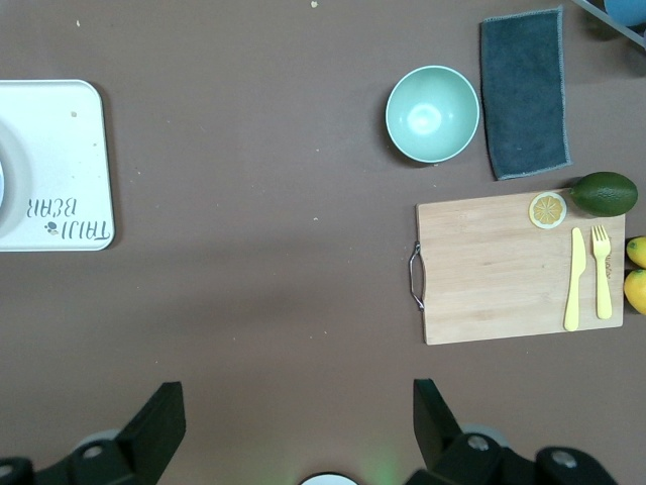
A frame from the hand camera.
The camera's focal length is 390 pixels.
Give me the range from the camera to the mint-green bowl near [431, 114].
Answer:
58.9 cm, roughly.
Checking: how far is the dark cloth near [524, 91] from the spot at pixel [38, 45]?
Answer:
My estimate is 74.4 cm.
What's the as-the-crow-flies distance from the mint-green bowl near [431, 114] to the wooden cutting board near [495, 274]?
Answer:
About 27.5 cm, straight-line.
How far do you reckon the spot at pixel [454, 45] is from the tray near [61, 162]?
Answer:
Best guess: 64.1 cm.
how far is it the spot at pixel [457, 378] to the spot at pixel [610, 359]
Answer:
It comes to 26.3 cm.
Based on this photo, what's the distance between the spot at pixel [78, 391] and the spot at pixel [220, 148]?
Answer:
Roughly 50.3 cm.
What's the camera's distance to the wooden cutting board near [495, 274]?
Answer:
Maybe 63.4 cm.
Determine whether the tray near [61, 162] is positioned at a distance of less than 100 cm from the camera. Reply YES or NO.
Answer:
YES
